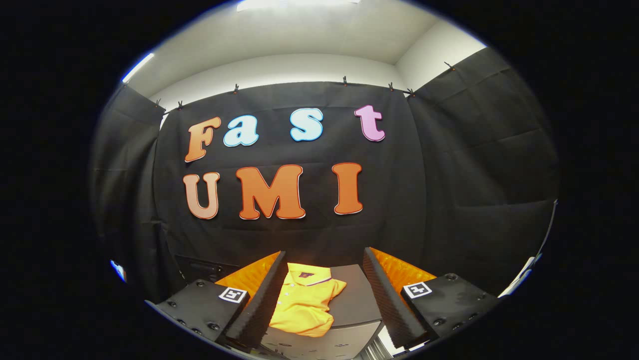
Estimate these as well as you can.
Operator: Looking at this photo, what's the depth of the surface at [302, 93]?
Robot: 93.1 cm.
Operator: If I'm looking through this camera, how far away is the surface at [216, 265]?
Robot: Maybe 42.1 cm.
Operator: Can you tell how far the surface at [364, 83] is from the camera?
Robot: It's about 111.3 cm away.
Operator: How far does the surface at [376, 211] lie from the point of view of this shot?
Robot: It's roughly 88.7 cm from the lens.
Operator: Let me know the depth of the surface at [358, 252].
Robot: 86.1 cm, roughly.
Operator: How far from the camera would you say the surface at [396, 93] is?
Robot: The camera is 98.1 cm from the surface at [396, 93].
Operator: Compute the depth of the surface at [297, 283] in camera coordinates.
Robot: About 35.5 cm.
